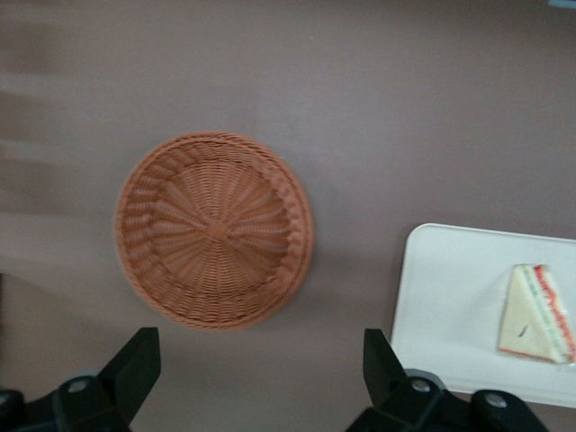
What's the range from the camera to the sandwich at pixel (535, 314)?

Approximately 54.3 cm

depth from camera for the reddish-brown woven basket at pixel (213, 229)

Approximately 54.6 cm

Camera distance of the cream tray at pixel (449, 297)?

Approximately 54.7 cm

